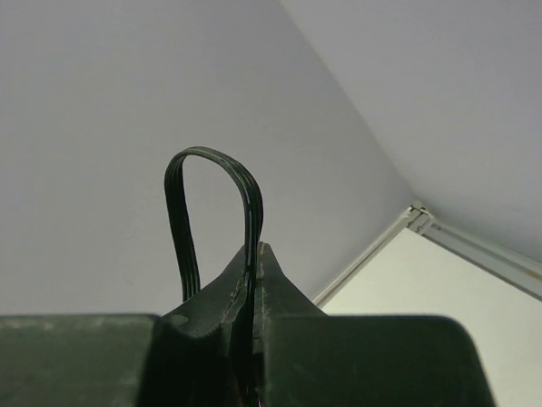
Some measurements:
(1) Point (395, 180): less than 200 cm from camera? Yes or no?
Solution: Yes
(2) Estimate how far from the lens point (440, 159) is.
Solution: About 58.1 cm
(3) Point (223, 39) is how far from the camera?
Solution: About 57.9 cm
(4) From the camera's point of view, which is nearer: point (415, 51) or point (94, 118)?
Solution: Point (415, 51)
(5) How far from the camera would you say point (375, 264) is?
Solution: About 73.9 cm
(6) Depth estimate for point (473, 319), please.
Solution: About 53.2 cm
(7) What's the distance between point (94, 118) and point (395, 180)?
Solution: About 58.5 cm
